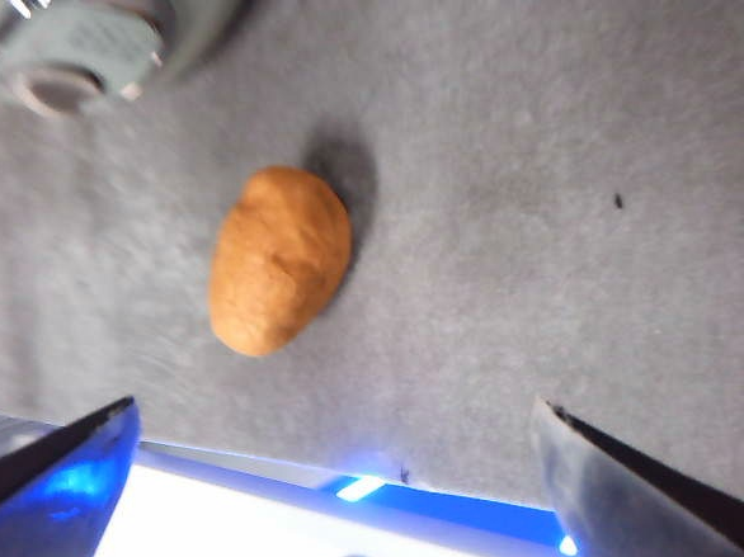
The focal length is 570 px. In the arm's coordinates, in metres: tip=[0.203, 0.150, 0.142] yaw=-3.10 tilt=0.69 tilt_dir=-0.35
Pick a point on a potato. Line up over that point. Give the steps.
Potato: pixel (282, 253)
Going straight down, the gripper lands at: (539, 334)
Gap right in the image ~ -0.098 m
Gap up in the image ~ 0.031 m
Image right, in the arm's axes = (cos(yaw), sin(yaw)) = (cos(-3.10), sin(-3.10)) = (-0.999, -0.042)
Image up, in the arm's axes = (-sin(yaw), cos(yaw)) = (0.042, -0.999)
Move = gap right * image right + gap up * image up = -0.098 * (-0.999, -0.042) + 0.031 * (0.042, -0.999) = (0.099, -0.027) m
New position = tip + move = (0.203, 0.150) + (0.099, -0.027) = (0.302, 0.123) m
Distance to move = sqrt(0.099**2 + (-0.027)**2) = 0.103 m
Lined up before moving (within 0.02 m)? 0.103 >= 0.02, so no
